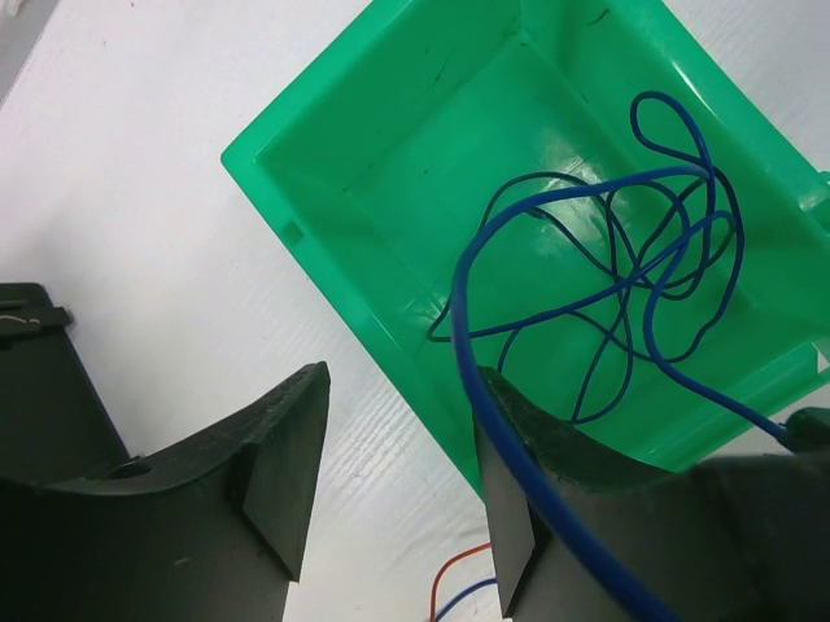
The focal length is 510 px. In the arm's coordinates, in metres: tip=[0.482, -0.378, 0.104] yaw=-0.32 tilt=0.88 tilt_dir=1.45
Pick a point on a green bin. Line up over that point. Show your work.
Green bin: pixel (313, 182)
Going straight down, the gripper lands at: (401, 372)
Gap right in the picture ≈ -0.041 m
Gap up in the picture ≈ 0.066 m
Picture right, in the arm's axes = (cos(yaw), sin(yaw)) = (cos(-0.32), sin(-0.32)) = (0.949, -0.315)
Picture up, in the arm's axes = (-sin(yaw), cos(yaw)) = (0.315, 0.949)
Move = gap right × picture right + gap up × picture up = -0.041 × (0.949, -0.315) + 0.066 × (0.315, 0.949) = (-0.018, 0.076) m
New position = tip + move = (0.482, -0.378) + (-0.018, 0.076) = (0.464, -0.302) m
Distance to move = √((-0.018)² + 0.076²) = 0.078 m
Already lined up (within 0.02 m)? 0.078 ≥ 0.02, so no
